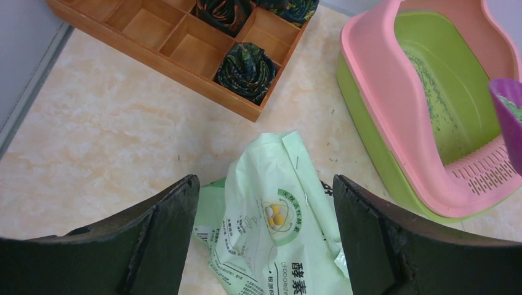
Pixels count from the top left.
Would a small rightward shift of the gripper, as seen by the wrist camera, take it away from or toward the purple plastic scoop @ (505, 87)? Toward
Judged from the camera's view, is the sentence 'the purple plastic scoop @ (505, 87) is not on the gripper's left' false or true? True
